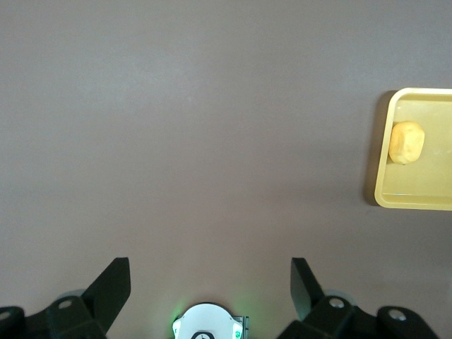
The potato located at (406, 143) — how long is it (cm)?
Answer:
9.2 centimetres
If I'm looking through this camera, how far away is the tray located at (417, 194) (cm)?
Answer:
62.0 centimetres
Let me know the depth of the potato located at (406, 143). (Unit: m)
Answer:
0.560 metres
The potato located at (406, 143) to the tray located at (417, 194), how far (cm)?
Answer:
14.2 centimetres
